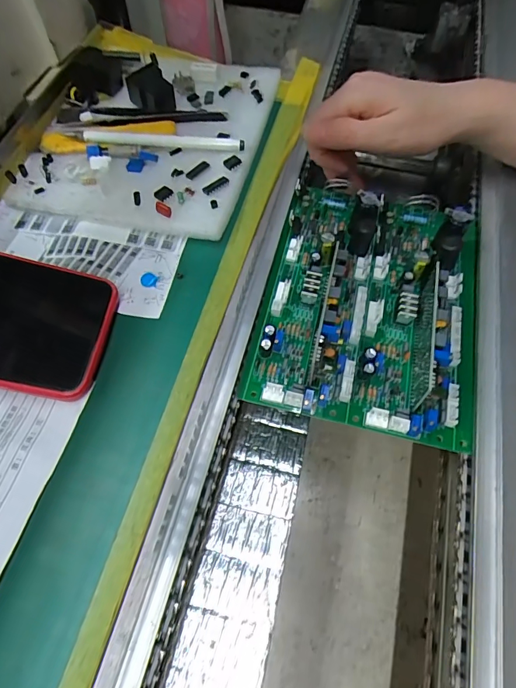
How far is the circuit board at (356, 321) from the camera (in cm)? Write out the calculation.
Endpoints: (365, 194), (365, 428)
True size ≈ 14.8 cm
Apparent size = 428 - 194 = 234 px
Focal length ≈ 420 px
Depth = focal length × true size / apparent size = 420 × 14.8 / 234 = 26.6 cm
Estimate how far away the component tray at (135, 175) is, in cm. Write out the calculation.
Endpoints: (17, 164), (253, 163)
True size ≈ 17.7 cm
Apparent size = √((253 - 17)² + (164 - 163)²) = 236 px
Depth = focal length × true size / apparent size = 420 × 17.7 / 236 = 31.5 cm
